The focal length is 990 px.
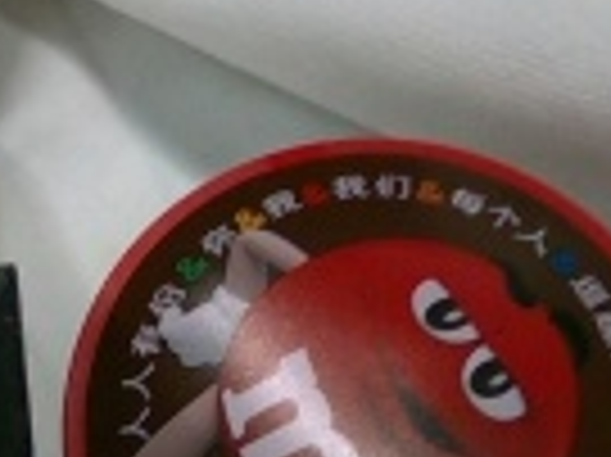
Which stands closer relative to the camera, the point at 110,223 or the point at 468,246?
the point at 468,246

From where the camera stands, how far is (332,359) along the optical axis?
0.096 metres

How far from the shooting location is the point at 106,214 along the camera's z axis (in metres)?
0.192

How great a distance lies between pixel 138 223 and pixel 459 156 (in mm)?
94

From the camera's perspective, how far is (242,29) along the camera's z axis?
167 mm

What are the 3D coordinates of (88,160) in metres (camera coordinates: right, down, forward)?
(-0.043, -0.013, 0.197)

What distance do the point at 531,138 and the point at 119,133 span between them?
0.310 ft

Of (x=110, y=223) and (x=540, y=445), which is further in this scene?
(x=110, y=223)

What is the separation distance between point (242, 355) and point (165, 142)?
0.110m

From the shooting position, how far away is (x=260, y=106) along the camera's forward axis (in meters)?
0.204

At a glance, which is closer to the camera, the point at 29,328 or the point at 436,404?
the point at 436,404

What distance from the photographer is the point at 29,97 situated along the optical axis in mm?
203

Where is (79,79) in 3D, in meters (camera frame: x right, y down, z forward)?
(-0.047, -0.031, 0.206)

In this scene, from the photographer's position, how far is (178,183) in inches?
7.73

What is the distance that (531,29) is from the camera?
0.447 ft

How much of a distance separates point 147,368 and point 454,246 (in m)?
0.034

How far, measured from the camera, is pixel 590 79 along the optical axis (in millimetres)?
129
